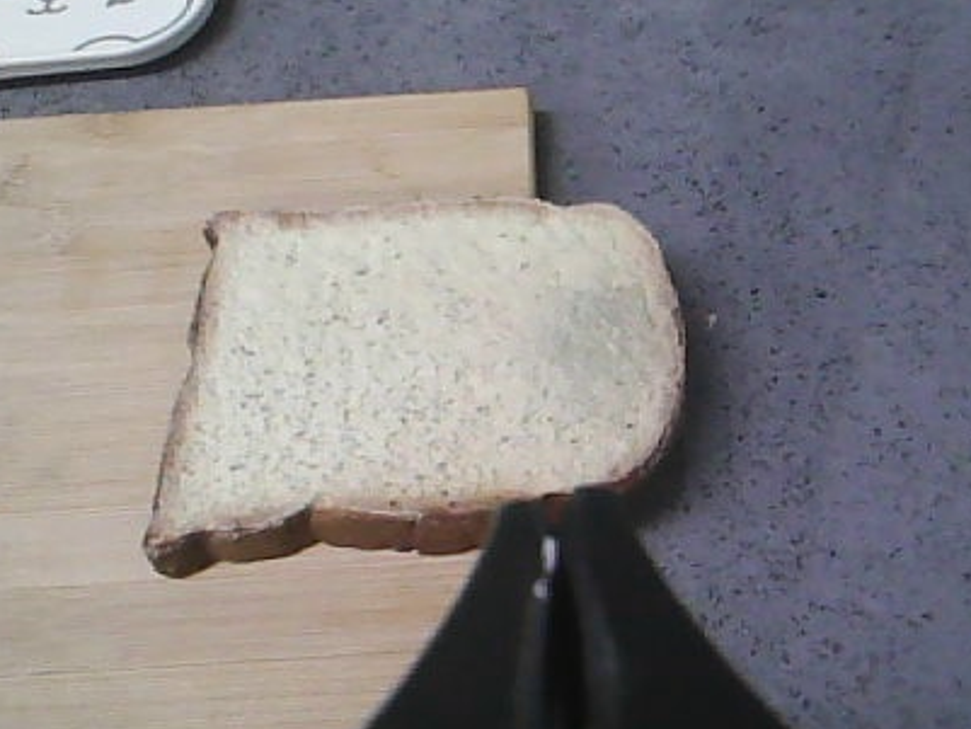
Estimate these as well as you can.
> In the wrist-mounted camera's frame, is an up or a down shift needed to point at the cutting board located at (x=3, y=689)?
down
> Tell me the sideways offset of the bread relative to the end effector. [cm]
left by 4.0
> How much reach is still needed along the approach axis to get level with the cutting board, in cm? Digits only.
14.1
> Lateral offset, tool tip to the cutting board, in cm?
left by 13.7
